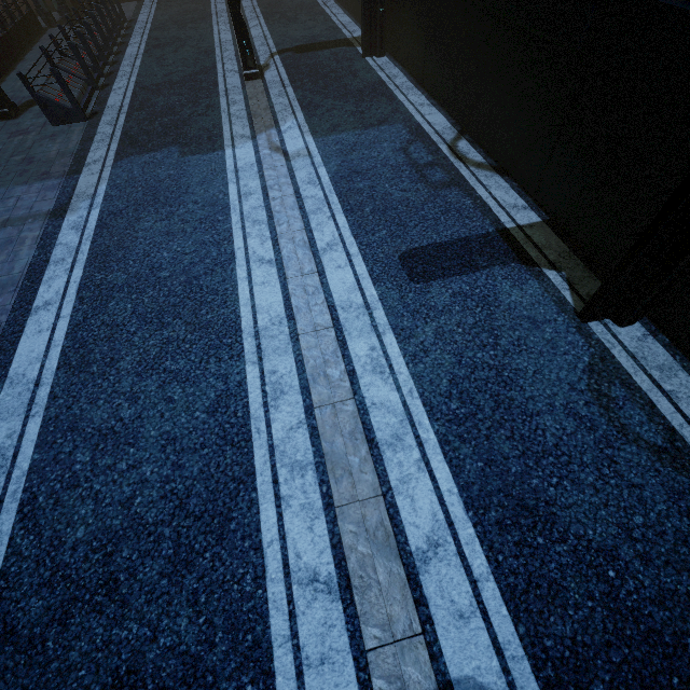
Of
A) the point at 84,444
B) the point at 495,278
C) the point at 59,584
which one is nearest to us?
the point at 59,584

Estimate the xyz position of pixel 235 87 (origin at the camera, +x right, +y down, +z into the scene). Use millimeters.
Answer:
(-3499, -8222, 11031)

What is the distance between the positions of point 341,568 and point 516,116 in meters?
8.22

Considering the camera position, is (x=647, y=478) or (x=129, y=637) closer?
(x=129, y=637)

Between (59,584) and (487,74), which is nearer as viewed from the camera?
(59,584)

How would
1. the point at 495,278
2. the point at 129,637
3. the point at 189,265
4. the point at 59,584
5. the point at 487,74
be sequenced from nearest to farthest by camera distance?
the point at 129,637, the point at 59,584, the point at 495,278, the point at 189,265, the point at 487,74

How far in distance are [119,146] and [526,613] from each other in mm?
12509

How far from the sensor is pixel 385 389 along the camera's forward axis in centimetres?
469

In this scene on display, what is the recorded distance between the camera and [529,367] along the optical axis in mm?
4762

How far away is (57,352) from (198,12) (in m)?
19.8

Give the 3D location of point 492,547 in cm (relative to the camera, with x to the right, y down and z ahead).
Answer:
(153, 211, 359)

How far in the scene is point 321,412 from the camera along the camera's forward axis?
14.9ft

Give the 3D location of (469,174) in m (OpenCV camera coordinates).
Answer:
(2.71, -3.72, 7.52)

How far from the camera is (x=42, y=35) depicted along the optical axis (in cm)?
1588

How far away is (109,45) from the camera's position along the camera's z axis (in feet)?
43.5

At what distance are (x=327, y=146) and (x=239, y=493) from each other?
8.10m

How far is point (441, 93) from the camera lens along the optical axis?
9.24 metres

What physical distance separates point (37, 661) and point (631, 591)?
225 inches

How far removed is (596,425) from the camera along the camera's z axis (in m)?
4.25

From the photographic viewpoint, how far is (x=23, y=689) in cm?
317

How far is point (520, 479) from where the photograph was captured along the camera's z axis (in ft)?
13.0

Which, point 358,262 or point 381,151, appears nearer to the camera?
point 358,262

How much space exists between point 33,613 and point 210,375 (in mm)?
2974
